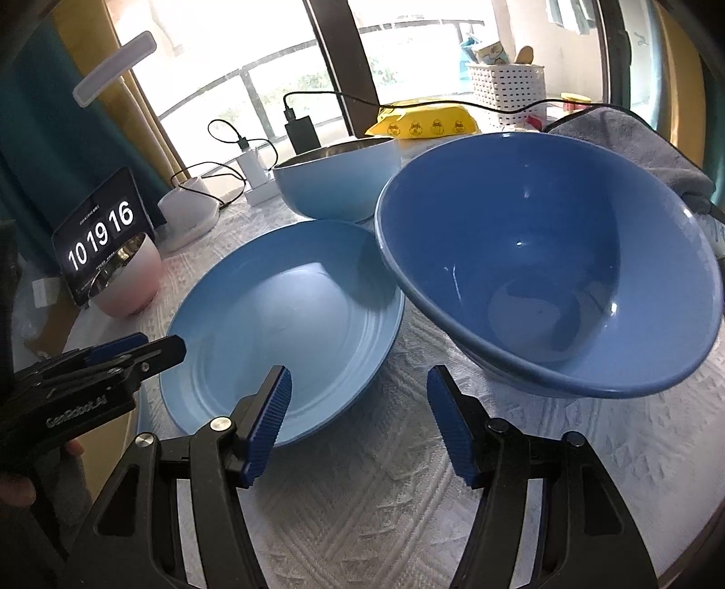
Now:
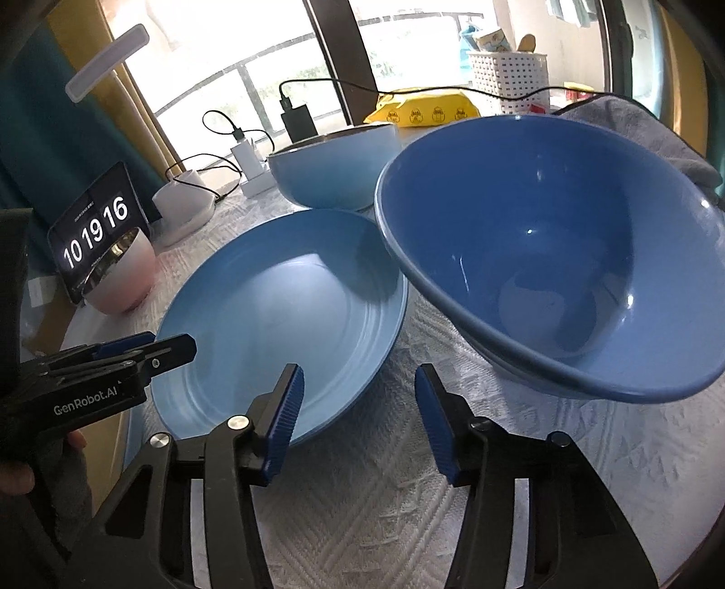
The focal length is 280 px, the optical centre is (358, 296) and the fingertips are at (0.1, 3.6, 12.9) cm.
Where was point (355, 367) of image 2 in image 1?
[354, 369]
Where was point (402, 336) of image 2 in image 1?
[399, 341]
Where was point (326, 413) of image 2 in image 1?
[327, 412]
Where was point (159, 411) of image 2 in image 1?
[168, 409]
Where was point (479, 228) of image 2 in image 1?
[472, 241]
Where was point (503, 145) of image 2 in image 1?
[497, 162]
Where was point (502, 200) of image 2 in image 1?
[495, 215]
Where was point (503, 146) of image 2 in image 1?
[497, 162]
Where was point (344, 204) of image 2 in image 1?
[345, 216]
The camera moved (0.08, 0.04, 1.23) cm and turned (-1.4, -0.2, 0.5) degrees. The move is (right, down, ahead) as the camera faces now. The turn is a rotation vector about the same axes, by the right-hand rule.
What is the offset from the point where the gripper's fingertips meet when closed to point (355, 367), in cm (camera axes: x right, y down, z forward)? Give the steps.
Match in image 1: (354, 369)
Lens distortion: small
With the camera's turn undone = (354, 369) rotated by (1.4, 0.2, -0.5) degrees = (356, 362)
Shift in y = 362 − 367 = -5 px, too small to triangulate
Estimated depth ≈ 14.4 cm
Right of the camera ≈ -0.2 cm
Down from the camera ≈ 3.8 cm
Offset = (right, down, depth) − fingertips = (-0.2, 3.8, 14.4) − (0.1, 3.6, 12.9) = (-0.3, 0.2, 1.5) cm
Would the fingertips close on that exact spot? maybe
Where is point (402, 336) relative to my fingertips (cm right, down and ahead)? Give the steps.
Match in image 1: (399, 341)
Lens distortion: small
With the camera's turn undone = (399, 341) rotated by (1.4, 0.2, -0.5) degrees = (400, 334)
Shift in x = 400 − 402 = -2 px, too small to triangulate
Estimated depth ≈ 15.3 cm
Right of the camera = (x − centre x) × depth ÷ focal length = (402 − 358) × 15.3 ÷ 280 = 2.4 cm
Down from the camera = (y − centre y) × depth ÷ focal length = (336 − 296) × 15.3 ÷ 280 = 2.2 cm
Offset = (right, down, depth) − fingertips = (2.4, 2.2, 15.3) − (0.1, 3.6, 12.9) = (2.3, -1.4, 2.4) cm
Would the fingertips close on that exact spot? no
